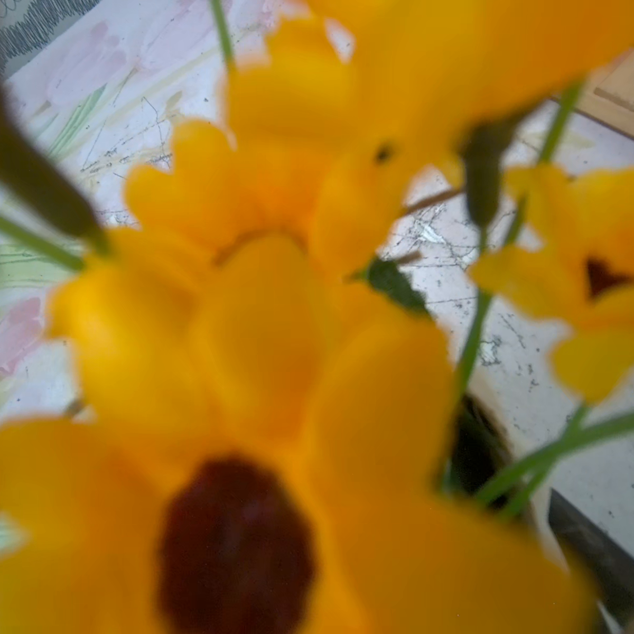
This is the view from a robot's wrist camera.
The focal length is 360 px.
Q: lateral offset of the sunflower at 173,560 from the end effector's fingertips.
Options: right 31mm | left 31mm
left 31mm
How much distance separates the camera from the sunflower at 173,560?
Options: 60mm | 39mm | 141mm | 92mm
60mm
